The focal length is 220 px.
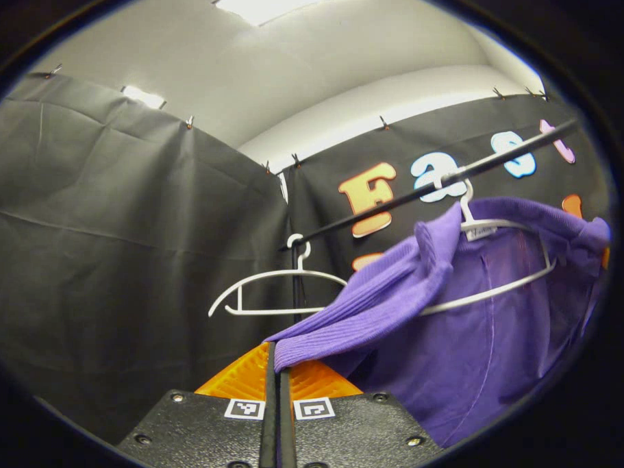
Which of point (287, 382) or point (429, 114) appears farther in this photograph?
point (429, 114)

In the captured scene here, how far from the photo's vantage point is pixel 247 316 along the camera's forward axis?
0.671 m

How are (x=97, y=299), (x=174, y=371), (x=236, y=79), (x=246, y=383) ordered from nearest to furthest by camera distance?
(x=246, y=383) < (x=97, y=299) < (x=174, y=371) < (x=236, y=79)

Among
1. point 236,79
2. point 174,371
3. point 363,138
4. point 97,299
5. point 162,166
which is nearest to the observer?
point 97,299

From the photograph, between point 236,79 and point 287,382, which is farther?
point 236,79

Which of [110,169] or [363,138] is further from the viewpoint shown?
[363,138]

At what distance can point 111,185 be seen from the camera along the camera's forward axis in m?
0.387

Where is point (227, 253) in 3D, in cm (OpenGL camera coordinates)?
(-29.1, -7.6, -71.7)

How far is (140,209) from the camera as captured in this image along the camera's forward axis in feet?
1.520

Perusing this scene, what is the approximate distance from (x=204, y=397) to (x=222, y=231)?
2.430 ft

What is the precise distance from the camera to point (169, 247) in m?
0.518

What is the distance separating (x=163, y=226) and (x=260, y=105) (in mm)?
2004

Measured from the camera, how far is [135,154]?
0.479 meters

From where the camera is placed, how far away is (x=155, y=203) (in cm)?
51.4

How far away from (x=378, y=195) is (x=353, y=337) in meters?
0.888

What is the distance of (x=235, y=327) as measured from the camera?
0.610 metres

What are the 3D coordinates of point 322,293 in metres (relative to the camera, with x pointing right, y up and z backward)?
(0.059, -0.325, -1.024)

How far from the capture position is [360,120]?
1.569m

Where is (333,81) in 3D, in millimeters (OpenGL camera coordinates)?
(282, 1650, -1620)

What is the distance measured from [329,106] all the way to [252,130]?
3.163 feet

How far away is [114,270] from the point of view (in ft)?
1.141

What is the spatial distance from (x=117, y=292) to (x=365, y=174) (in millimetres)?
1048

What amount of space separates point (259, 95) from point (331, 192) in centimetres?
157.3
